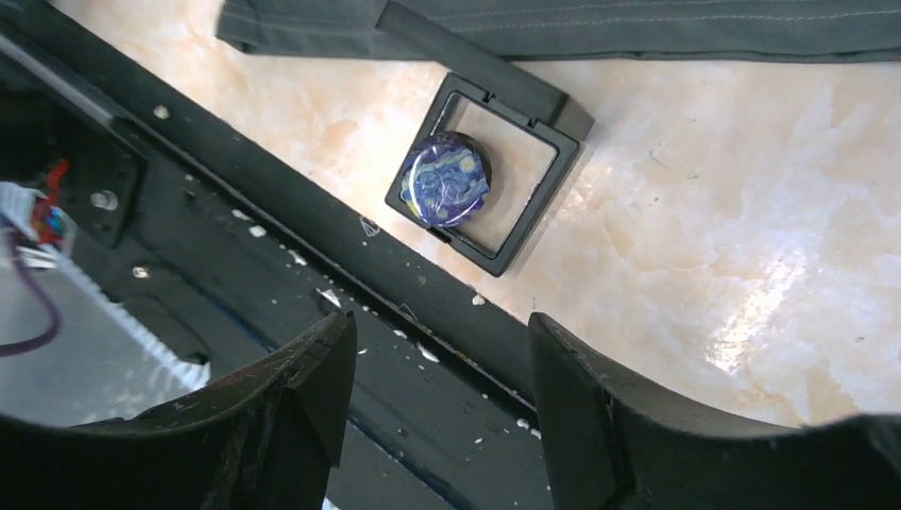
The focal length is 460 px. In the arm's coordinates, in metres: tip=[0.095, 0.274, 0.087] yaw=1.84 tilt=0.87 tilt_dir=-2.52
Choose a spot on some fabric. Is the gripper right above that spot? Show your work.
Fabric: pixel (783, 31)
Spot straight below the gripper: (503, 290)
Offset right in the picture ≈ 0.107 m
Offset up in the picture ≈ 0.102 m
Picture right, in the arm's axes = (cos(yaw), sin(yaw)) = (cos(1.84), sin(1.84)) = (-0.266, 0.964)
Picture up, in the arm's axes = (-sin(yaw), cos(yaw)) = (-0.964, -0.266)
Move = offset right × picture right + offset up × picture up = 0.107 × (-0.266, 0.964) + 0.102 × (-0.964, -0.266) = (-0.127, 0.076) m
Target = tip + move = (0.095, 0.274) + (-0.127, 0.076) = (-0.032, 0.350) m
Distance to move = √((-0.127)² + 0.076²) = 0.148 m
Lined up (within 0.02 m)? 0.148 ≥ 0.02, so no
